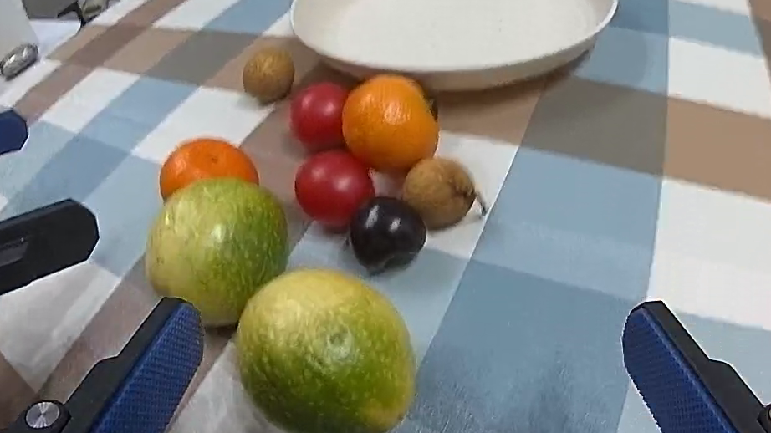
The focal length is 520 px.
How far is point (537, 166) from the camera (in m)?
0.239
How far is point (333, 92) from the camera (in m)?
0.248
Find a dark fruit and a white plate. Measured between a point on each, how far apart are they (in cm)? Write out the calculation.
Dark fruit: at (385, 226), depth ≈ 19.0 cm
White plate: at (455, 11), depth ≈ 36.5 cm
Gap across the image ≈ 14.2 cm
Depth gap = 36.5 − 19.0 = 17.5 cm
Straight-line distance = √(gap across the image² + depth gap²) = √(14.2² + 17.5²) = 22.5 cm
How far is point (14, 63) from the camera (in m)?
0.643
